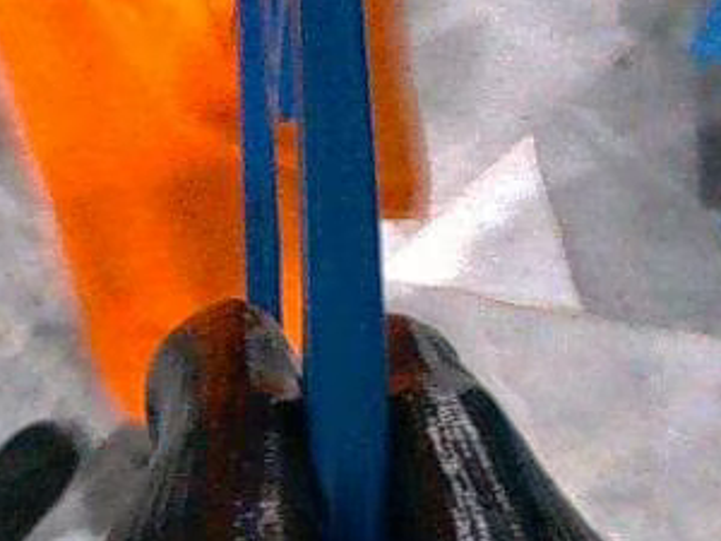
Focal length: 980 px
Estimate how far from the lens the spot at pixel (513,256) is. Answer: 78.7 cm
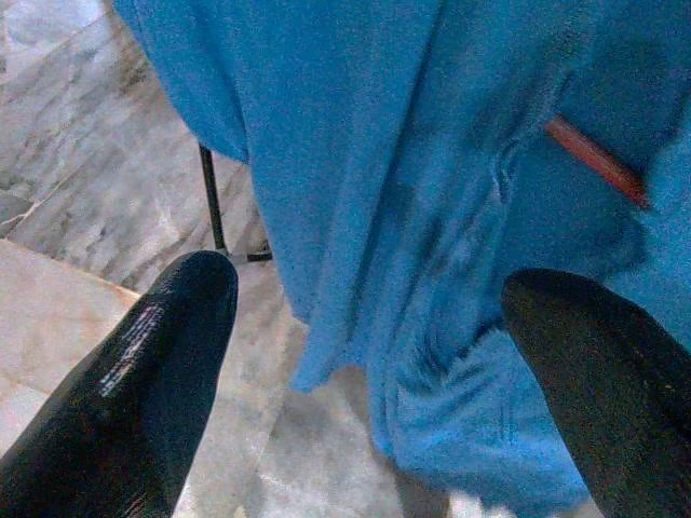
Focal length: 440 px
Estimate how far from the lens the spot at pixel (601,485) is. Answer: 6.9 cm
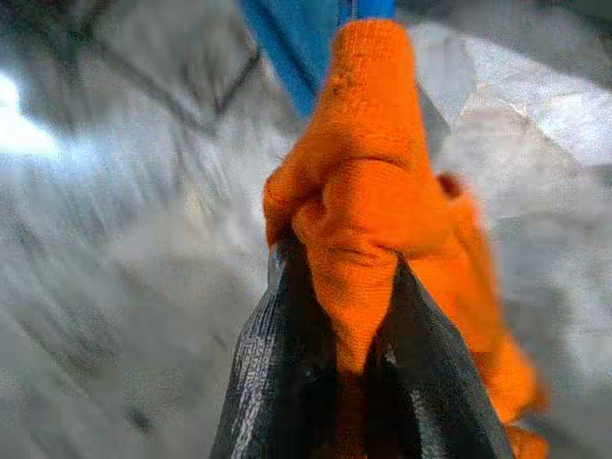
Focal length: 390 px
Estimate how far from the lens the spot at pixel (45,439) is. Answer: 88.0 cm
